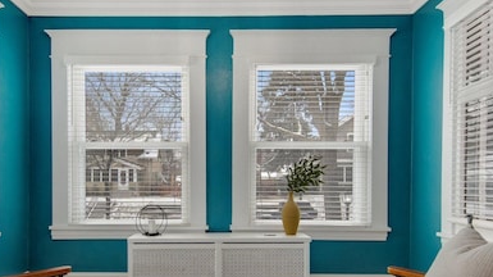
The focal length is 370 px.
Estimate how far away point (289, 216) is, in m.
3.215
